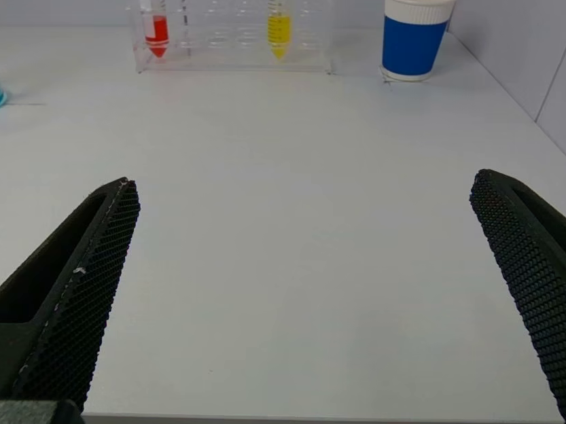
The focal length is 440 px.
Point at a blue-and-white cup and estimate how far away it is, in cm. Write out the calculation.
Pixel: (420, 4)
Edge pixels: (384, 31), (443, 34)
Size in the image = sqrt((443 - 384)**2 + (34 - 31)**2) = 59 px
Actual size ~ 6.3 cm
Depth = focal length * actual size / size in the image = 440 * 6.3 / 59 = 47.0 cm
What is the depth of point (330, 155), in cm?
39.6
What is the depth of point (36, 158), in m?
0.39
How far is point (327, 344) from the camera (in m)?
0.24
